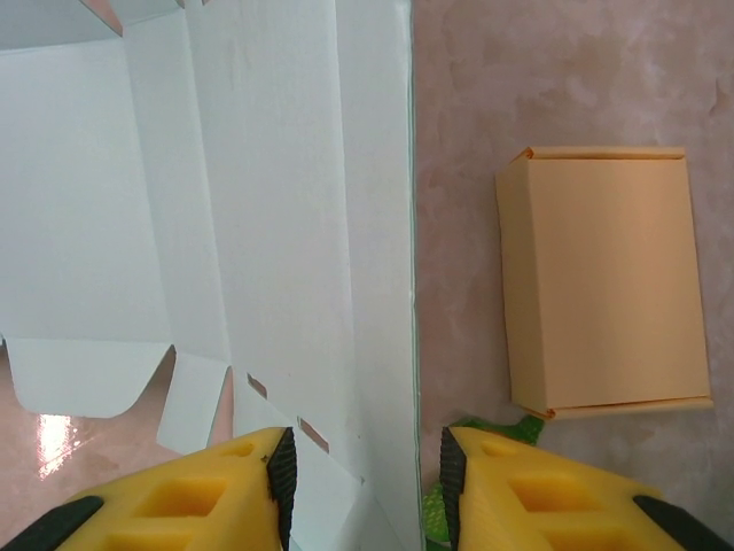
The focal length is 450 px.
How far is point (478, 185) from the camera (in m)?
0.292
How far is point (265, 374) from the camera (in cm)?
17.1
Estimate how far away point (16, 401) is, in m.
0.248
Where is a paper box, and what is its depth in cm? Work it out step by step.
Position in the image: (604, 316)
Edge pixels: (592, 148), (612, 411)
Apparent size = sqrt((612 - 592)**2 + (411 - 148)**2) = 264 px
Real size ~ 14.8 cm
Depth = focal length * real size / apparent size = 450 * 14.8 / 264 = 25.2 cm
